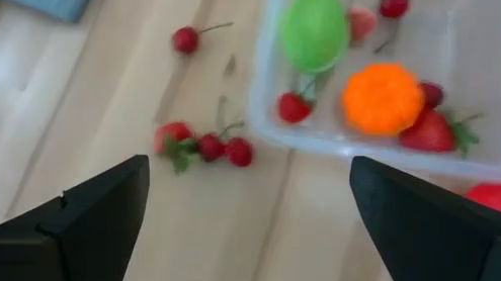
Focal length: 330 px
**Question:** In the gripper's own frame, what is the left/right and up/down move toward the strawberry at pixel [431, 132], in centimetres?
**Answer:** Go 13.2 centimetres right and 3.3 centimetres down.

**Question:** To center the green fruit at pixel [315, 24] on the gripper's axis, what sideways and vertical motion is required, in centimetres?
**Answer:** Move 5.6 centimetres right and 3.4 centimetres up.

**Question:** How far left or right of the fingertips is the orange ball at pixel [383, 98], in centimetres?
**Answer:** 10.0 centimetres right or so.

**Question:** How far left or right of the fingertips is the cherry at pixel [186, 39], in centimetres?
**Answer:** 4.1 centimetres left or so.

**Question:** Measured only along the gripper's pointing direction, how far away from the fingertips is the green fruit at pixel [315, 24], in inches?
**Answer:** 5.7 inches along the approach axis.

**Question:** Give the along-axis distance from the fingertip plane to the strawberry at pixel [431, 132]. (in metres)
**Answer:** 0.107 metres ahead.

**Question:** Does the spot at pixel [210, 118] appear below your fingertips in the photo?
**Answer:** No.

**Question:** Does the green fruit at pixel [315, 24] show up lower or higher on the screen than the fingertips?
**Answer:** In the frame, the green fruit at pixel [315, 24] appears higher than the fingertips.

